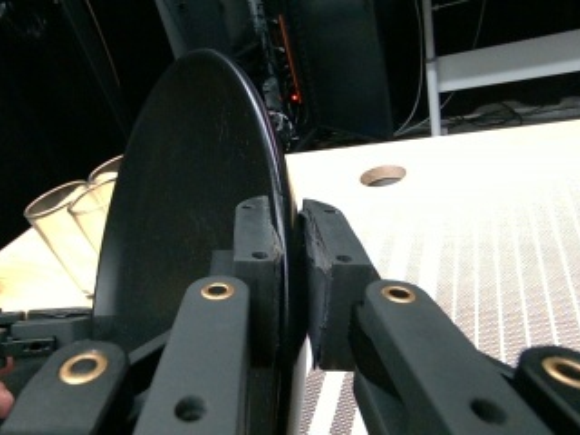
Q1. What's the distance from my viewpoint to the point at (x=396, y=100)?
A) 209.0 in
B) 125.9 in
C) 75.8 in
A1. C) 75.8 in

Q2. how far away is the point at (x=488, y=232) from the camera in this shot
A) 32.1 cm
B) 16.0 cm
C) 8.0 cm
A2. A) 32.1 cm

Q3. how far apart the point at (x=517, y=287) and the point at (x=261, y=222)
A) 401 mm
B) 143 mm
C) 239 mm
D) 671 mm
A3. C) 239 mm

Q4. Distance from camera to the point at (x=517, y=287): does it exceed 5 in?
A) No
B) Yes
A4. B) Yes

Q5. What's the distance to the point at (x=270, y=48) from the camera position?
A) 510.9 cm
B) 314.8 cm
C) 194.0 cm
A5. C) 194.0 cm

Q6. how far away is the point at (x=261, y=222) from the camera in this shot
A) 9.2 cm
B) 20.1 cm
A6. A) 9.2 cm

